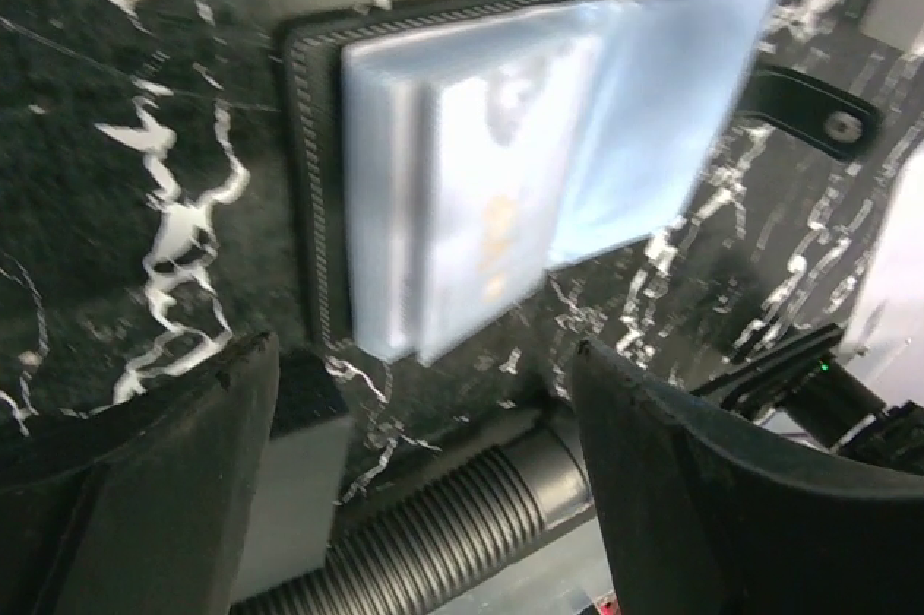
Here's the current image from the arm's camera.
How far laterally do the gripper fingers have to travel to be aligned with the card holder at pixel <790, 100>, in centimeters?
Answer: right by 13.0 cm
Report the depth value at the card holder at pixel <790, 100>. Answer in centimeters.
Answer: roughly 22.3 cm
